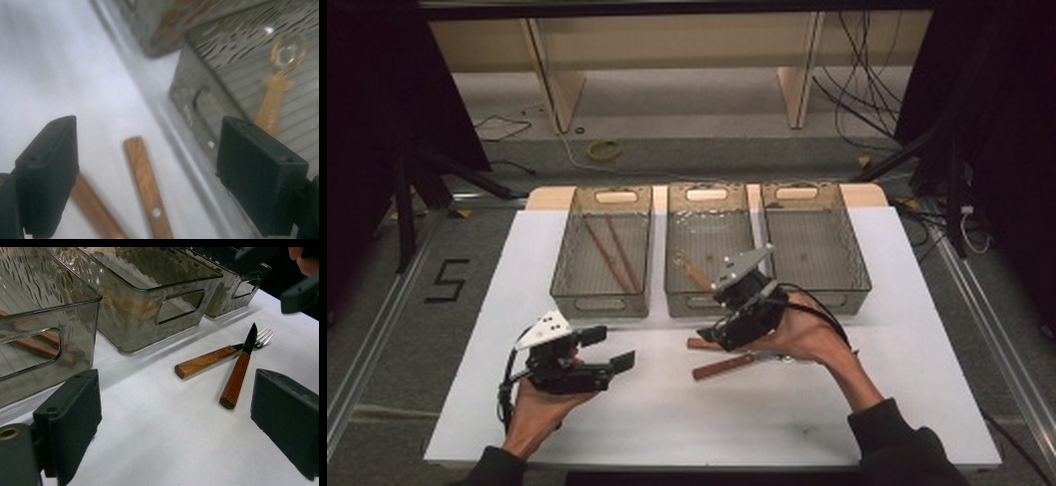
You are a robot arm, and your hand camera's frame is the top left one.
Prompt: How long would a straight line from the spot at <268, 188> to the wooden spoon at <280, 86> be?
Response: Close to 19.3 centimetres.

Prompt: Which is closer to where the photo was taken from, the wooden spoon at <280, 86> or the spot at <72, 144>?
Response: The spot at <72, 144> is closest.

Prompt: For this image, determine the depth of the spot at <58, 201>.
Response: It's roughly 7.2 centimetres from the lens.

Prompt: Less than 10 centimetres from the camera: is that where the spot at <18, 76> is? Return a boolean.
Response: False

